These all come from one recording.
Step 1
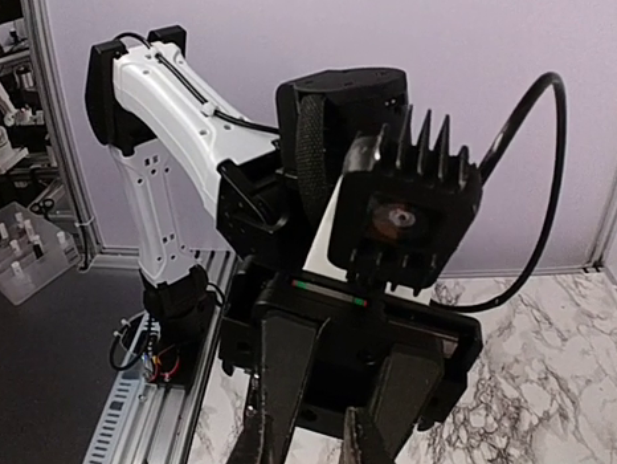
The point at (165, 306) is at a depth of 57.3 cm.
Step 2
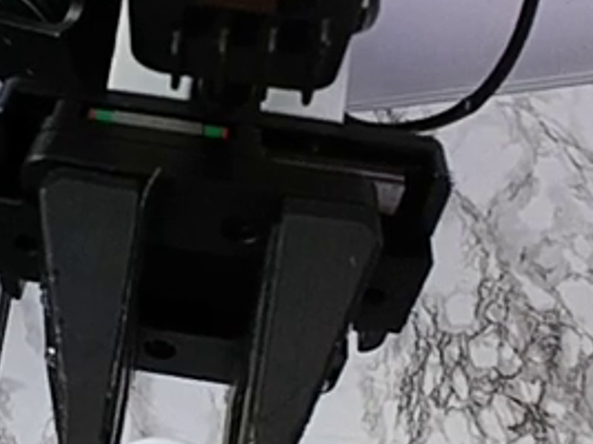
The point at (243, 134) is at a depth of 15.9 cm.
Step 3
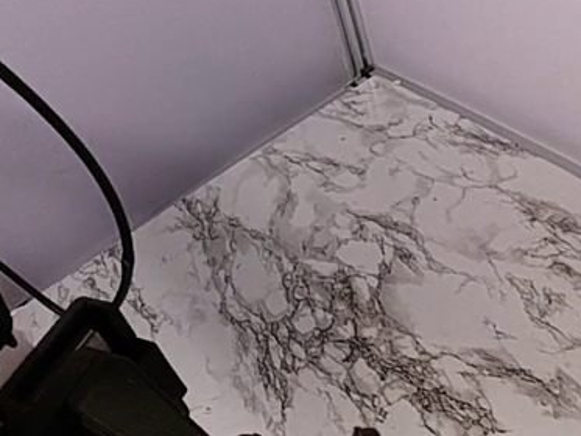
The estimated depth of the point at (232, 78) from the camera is 77.0 cm.
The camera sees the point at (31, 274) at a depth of 71.5 cm.
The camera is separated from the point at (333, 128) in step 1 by 20.8 cm.
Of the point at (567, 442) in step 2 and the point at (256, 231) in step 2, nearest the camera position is the point at (256, 231) in step 2.
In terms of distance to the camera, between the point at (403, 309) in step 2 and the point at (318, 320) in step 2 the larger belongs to the point at (403, 309) in step 2.
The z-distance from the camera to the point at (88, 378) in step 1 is 60.1 cm.
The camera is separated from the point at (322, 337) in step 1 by 16.3 cm.
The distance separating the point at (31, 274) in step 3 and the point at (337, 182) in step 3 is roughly 45.3 cm.
